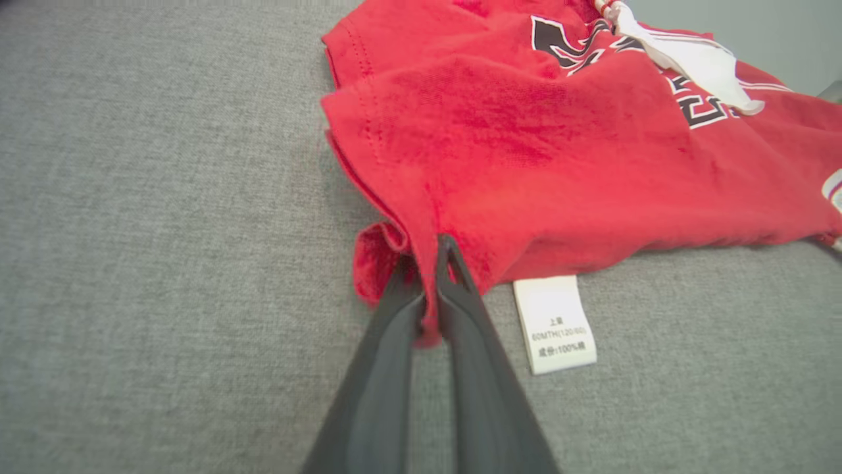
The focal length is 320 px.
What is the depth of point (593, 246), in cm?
12.6
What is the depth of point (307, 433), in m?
0.081
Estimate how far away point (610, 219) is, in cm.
13.0
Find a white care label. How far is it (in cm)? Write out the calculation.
Pixel: (554, 322)
Edges: (545, 277), (565, 369)
Apparent size = √((565 - 545)² + (369 - 277)²) = 94 px
True size ≈ 3.1 cm
Depth = focal length · true size / apparent size = 320 · 3.1 / 94 = 10.6 cm
